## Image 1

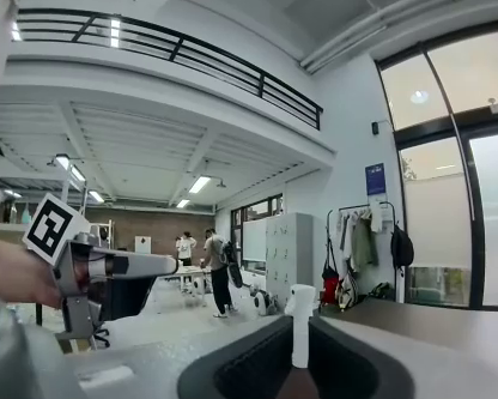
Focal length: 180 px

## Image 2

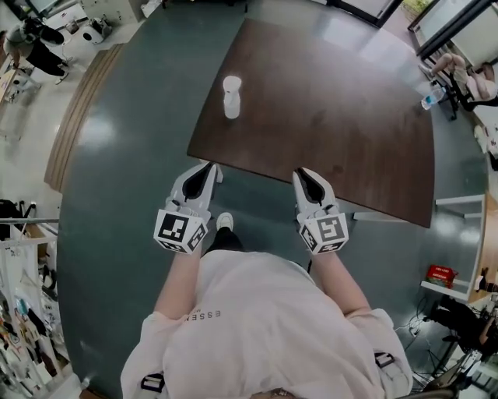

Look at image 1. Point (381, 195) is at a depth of 200 cm.
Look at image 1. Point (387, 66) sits 234 cm from the camera.
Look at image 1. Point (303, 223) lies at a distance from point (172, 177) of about 316 cm.
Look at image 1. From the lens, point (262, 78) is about 258 cm away.
